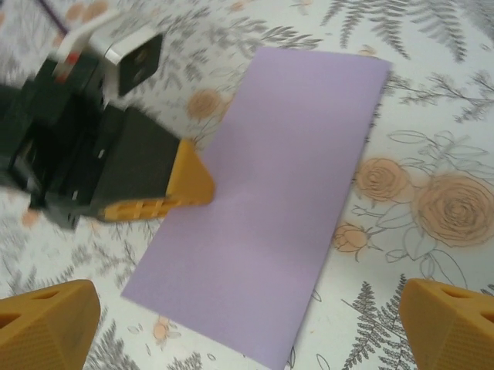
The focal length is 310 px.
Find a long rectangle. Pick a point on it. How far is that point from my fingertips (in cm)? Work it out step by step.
Where the fingertips would meet: pixel (249, 295), depth ≈ 9.4 cm
Long rectangle: pixel (270, 223), depth ≈ 19.6 cm
Ahead = object depth − fingertip depth = 19.6 − 9.4 = 10.2 cm
Right of the fingertips ≈ 1.4 cm
Down from the fingertips ≈ -0.9 cm
Total distance = √(ahead² + right² + down²) = √(10.2² + 1.4² + (-0.9)²) = 10.3 cm
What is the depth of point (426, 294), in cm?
8.1
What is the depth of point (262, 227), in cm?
19.8
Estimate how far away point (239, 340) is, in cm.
18.1
